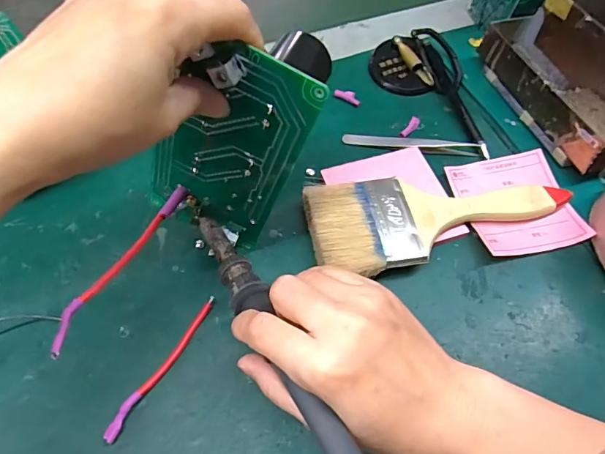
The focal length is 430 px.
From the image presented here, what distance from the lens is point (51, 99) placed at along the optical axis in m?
0.137

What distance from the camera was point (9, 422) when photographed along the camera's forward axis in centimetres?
24.6

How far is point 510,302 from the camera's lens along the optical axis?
0.294m

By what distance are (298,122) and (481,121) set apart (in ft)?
0.767

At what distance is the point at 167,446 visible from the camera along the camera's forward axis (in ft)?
0.797

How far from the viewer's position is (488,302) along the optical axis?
29.3 cm

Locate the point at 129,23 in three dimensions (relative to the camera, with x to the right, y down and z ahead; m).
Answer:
(-0.059, -0.069, 0.146)

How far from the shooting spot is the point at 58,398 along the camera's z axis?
0.834 ft

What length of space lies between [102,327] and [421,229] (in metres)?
0.222

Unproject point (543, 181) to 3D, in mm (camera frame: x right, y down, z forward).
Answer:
(193, -36, 342)

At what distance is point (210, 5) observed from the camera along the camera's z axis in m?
0.161

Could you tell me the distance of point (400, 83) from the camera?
0.397 metres

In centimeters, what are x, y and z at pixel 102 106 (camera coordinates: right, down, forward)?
(-6.7, -4.0, 14.4)

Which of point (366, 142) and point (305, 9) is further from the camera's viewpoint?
point (305, 9)

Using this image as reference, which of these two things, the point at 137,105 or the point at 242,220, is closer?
the point at 137,105

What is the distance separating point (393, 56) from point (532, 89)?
0.126 metres

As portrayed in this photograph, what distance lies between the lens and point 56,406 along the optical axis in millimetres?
252

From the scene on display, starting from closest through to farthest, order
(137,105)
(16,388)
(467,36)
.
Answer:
(137,105)
(16,388)
(467,36)

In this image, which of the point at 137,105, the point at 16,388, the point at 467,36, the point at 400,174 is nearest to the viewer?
the point at 137,105

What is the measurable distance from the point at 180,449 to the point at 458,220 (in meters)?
0.231

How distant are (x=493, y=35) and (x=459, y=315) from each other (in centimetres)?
26.0

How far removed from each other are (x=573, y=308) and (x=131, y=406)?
292 millimetres

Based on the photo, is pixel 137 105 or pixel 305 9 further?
pixel 305 9
